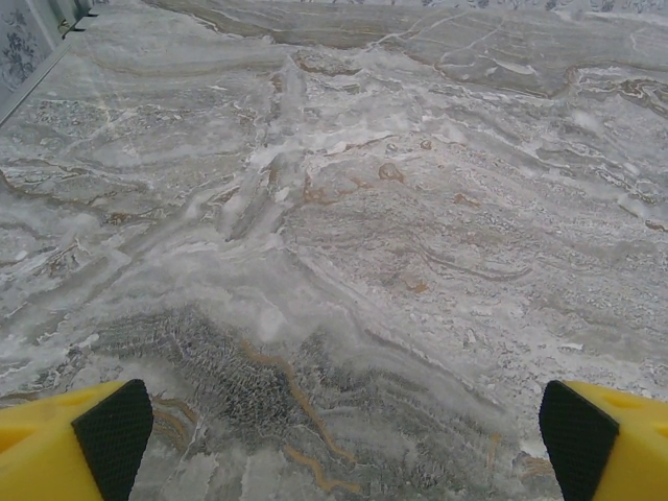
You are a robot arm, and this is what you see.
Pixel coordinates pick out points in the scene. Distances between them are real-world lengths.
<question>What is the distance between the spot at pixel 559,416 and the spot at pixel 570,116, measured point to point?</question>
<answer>243 millimetres</answer>
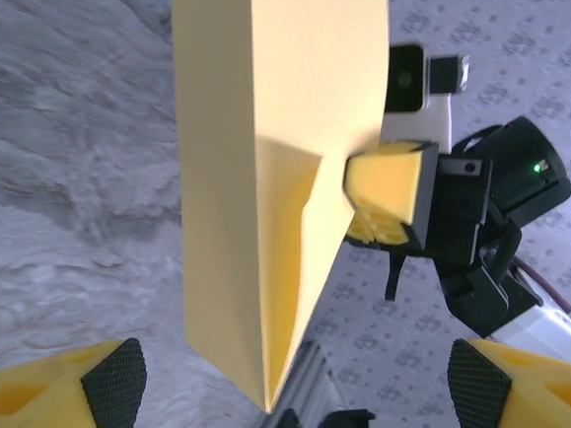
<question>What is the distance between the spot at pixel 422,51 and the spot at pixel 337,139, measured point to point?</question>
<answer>106 millimetres</answer>
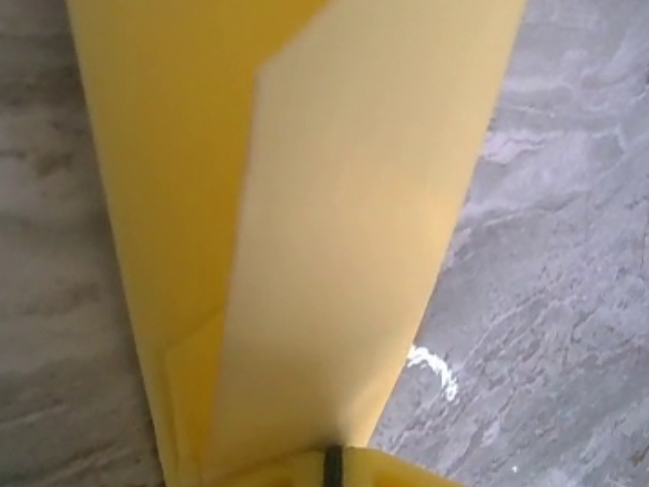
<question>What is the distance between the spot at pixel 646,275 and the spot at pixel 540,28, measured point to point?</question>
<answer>79 millimetres</answer>
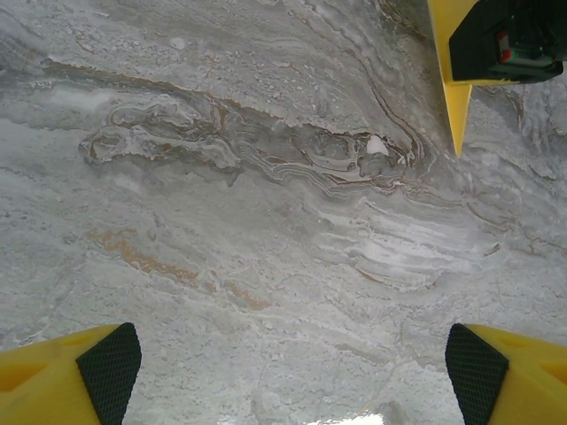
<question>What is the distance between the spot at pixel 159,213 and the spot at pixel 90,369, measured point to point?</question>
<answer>169 millimetres</answer>
